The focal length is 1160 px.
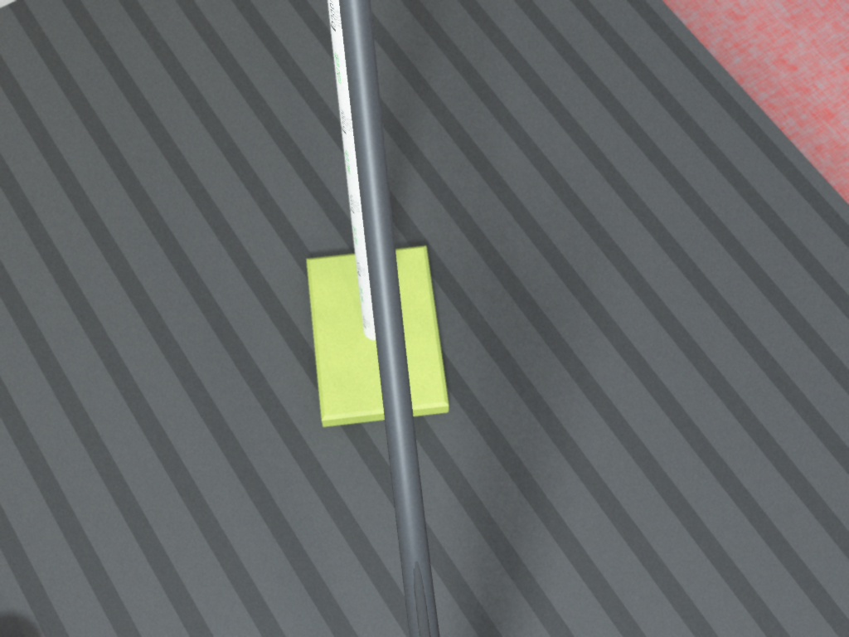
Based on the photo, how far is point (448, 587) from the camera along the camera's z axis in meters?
0.63

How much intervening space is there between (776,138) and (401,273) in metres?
0.26

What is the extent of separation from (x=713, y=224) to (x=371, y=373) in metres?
0.23

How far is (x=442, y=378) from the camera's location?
0.66m

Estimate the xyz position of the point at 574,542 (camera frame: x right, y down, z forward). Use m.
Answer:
(0.083, 0.123, 0.638)

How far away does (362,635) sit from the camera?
24.29 inches

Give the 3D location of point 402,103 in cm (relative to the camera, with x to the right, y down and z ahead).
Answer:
(-1.4, -13.9, 75.3)

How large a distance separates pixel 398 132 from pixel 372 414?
0.20 metres

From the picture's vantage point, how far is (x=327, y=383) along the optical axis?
659mm

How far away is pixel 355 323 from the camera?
2.211ft

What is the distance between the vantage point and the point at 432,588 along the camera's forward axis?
1.099 ft

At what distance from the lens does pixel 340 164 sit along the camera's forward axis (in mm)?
734

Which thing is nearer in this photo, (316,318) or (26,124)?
(316,318)

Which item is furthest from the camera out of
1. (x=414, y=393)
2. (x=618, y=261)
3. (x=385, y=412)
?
(x=618, y=261)

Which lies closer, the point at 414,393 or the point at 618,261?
the point at 414,393

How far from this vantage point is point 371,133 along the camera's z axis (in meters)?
0.32

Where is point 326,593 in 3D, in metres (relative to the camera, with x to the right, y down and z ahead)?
(-0.053, 0.148, 0.626)

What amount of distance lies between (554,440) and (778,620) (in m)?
0.15

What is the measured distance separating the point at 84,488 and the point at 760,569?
1.232 ft

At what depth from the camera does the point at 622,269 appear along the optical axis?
2.315 feet

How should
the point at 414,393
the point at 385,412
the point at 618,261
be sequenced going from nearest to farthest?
the point at 385,412
the point at 414,393
the point at 618,261

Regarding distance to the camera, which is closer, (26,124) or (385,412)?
(385,412)

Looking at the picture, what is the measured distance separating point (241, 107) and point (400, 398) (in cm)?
45.6
